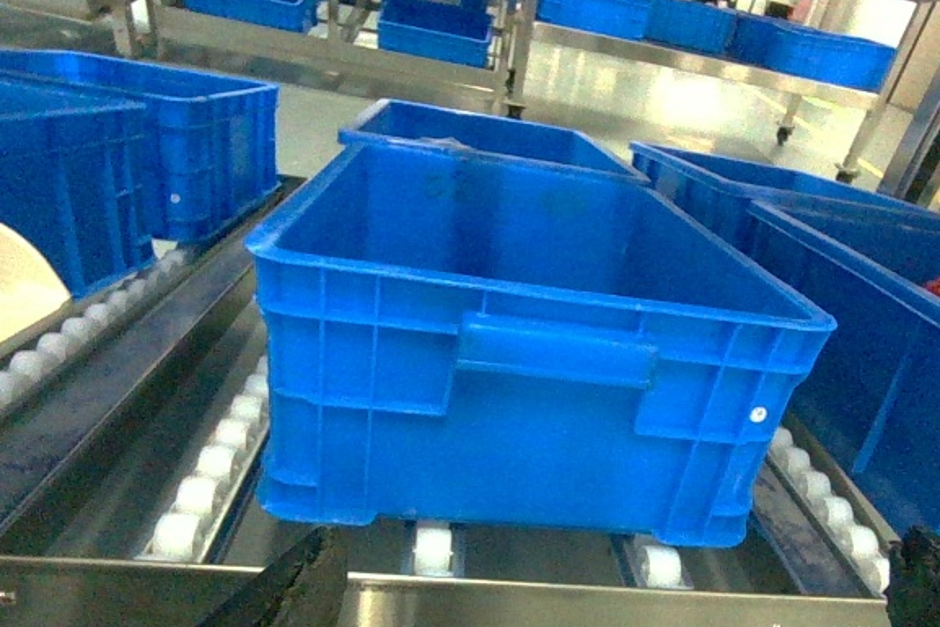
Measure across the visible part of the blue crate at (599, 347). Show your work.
True size ≈ 30.0 cm
Edge pixels: (269, 327), (814, 361)
Apparent size = √((814 − 269)² + (361 − 327)²) = 546 px
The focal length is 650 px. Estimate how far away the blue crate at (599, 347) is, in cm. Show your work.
Distance from the camera = focal length × true size / apparent size = 650 × 30.0 / 546 = 35.7 cm
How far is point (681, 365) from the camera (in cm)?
36.2
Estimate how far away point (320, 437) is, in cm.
36.0
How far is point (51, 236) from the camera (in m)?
0.569
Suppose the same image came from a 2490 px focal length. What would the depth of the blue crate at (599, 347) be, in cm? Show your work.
Distance from the camera = focal length × true size / apparent size = 2490 × 30.0 / 546 = 136.8 cm
